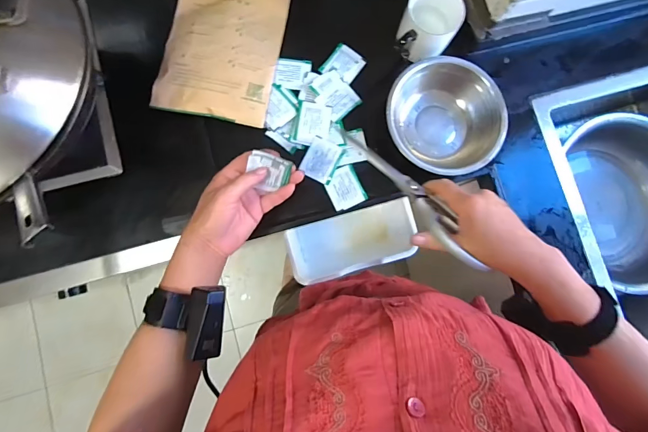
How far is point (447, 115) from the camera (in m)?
0.509
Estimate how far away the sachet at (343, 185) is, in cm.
54.1
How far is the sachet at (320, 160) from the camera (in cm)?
54.1
